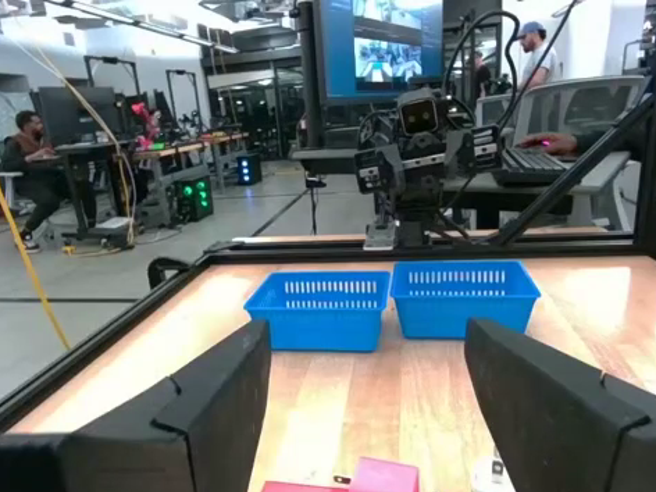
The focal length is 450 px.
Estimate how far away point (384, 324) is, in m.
0.54
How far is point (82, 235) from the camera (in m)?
4.22
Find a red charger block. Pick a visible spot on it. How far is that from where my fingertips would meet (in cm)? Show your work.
Where the fingertips would meet: pixel (366, 333), depth ≈ 11.0 cm
Red charger block: pixel (387, 480), depth ≈ 28.2 cm
Forward = object depth - fingertip depth = 28.2 - 11.0 = 17.2 cm
Right of the fingertips ≈ 2.9 cm
Down from the fingertips ≈ 12.3 cm
Distance = √(forward² + right² + down²) = √(17.2² + 2.9² + 12.3²) = 21.3 cm
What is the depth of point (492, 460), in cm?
32.0
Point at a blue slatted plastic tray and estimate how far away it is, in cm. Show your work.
Pixel: (502, 298)
Edge pixels: (395, 300), (535, 300)
Size in the image = 535 - 395 = 140 px
Real size ≈ 13.9 cm
Distance = focal length · real size / size in the image = 450 · 13.9 / 140 = 44.7 cm
